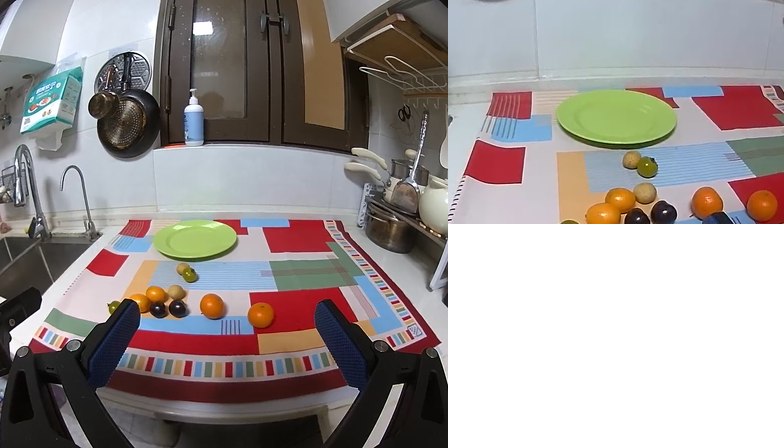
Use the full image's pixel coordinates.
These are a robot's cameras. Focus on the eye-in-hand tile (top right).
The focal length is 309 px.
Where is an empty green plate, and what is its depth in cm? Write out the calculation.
Position in the image: (616, 117)
Edge pixels: (555, 116), (676, 121)
Size in pixels = √((676 − 555)² + (121 − 116)²) = 121 px
Physical size ≈ 21.8 cm
Depth = focal length × physical size ÷ size in pixels = 309 × 21.8 ÷ 121 = 55.7 cm
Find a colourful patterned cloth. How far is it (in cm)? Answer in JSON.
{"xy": [753, 112], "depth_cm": 59.4}
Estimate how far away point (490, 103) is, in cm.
65.8
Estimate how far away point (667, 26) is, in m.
0.632
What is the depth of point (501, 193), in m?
0.390
